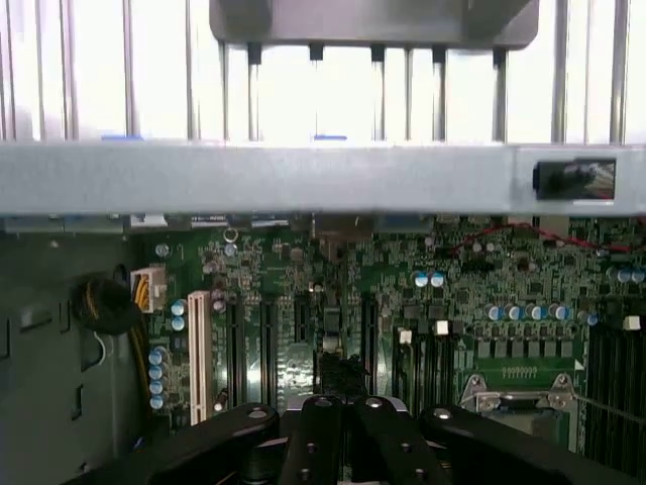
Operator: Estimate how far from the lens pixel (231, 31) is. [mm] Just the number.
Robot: 250
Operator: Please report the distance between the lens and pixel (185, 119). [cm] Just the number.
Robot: 25.6
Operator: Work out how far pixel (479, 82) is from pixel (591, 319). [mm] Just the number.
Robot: 165
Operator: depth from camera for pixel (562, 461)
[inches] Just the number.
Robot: 3.1
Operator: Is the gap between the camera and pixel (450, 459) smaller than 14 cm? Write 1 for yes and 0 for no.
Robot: 1
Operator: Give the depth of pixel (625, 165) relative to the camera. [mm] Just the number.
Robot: 92
